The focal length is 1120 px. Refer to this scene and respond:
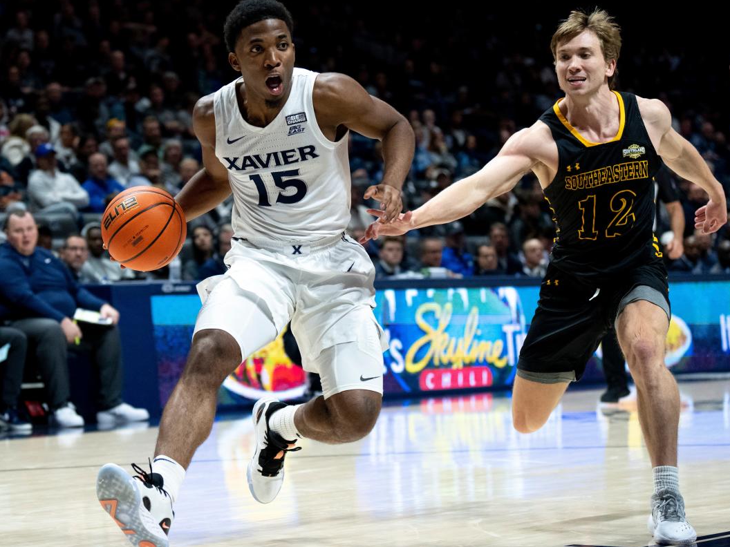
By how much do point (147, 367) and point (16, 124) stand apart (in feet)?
13.5

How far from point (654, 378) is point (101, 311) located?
21.3ft

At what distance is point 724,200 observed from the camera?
540 centimetres

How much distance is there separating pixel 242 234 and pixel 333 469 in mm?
2283

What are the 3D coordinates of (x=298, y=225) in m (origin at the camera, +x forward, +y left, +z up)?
(4.81, 0.28, 0.21)

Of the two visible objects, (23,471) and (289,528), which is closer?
(289,528)

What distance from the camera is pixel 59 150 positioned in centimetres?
1313

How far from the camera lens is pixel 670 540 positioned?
4.16m

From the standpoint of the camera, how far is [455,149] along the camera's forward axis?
18.3 meters

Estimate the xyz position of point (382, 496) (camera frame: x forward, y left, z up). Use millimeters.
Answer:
(5649, -89, -1121)

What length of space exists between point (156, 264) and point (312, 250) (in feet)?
2.25

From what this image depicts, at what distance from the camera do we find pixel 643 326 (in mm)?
4619

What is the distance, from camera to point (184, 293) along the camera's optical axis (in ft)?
34.6

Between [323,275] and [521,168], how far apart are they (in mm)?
992

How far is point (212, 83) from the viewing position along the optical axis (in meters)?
16.6

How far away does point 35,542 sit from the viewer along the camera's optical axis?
457cm

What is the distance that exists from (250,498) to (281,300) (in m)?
1.53

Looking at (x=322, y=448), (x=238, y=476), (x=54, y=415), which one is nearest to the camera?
(x=238, y=476)

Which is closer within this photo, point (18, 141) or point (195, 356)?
point (195, 356)

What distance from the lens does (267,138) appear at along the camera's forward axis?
186 inches

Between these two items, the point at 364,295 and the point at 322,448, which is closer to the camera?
the point at 364,295

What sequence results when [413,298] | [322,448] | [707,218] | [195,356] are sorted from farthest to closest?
[413,298] > [322,448] > [707,218] > [195,356]

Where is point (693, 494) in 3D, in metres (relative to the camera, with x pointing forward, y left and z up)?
(5.43, -1.58, -1.06)
